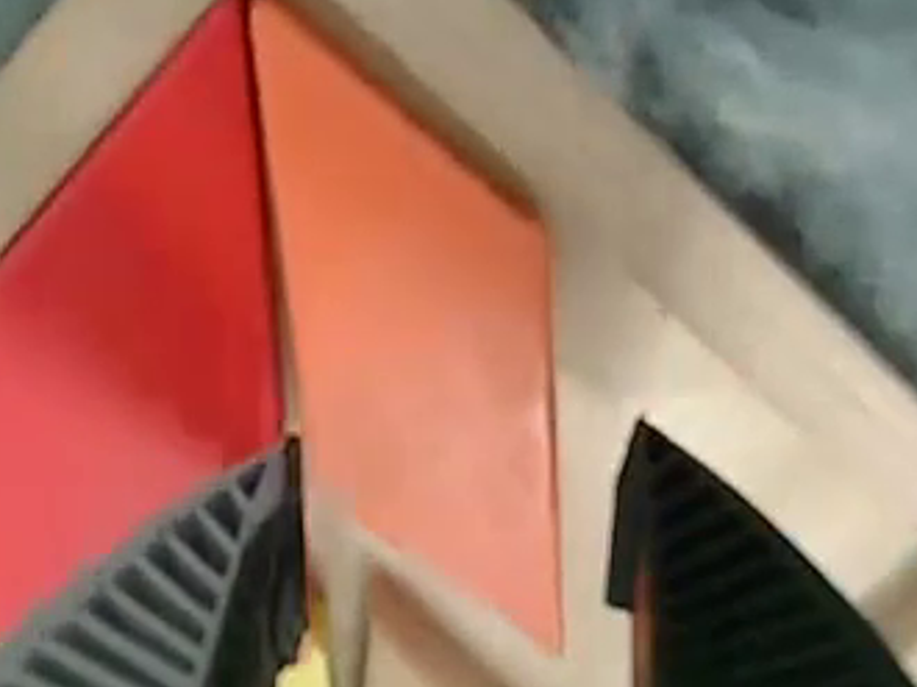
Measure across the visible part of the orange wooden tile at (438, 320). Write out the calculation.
Physical size ≈ 2.6 cm
Opposite edges: (292, 339), (548, 306)
Size in the image = sqrt((548 - 292)^2 + (339 - 306)^2) = 258 px
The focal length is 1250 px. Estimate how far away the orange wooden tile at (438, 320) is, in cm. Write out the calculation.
Depth = focal length * physical size / size in the image = 1250 * 2.6 / 258 = 12.6 cm
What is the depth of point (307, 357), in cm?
12.7
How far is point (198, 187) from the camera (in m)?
0.118
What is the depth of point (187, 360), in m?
0.126
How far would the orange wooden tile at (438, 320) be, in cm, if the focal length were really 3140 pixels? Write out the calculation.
Depth = focal length * physical size / size in the image = 3140 * 2.6 / 258 = 31.6 cm
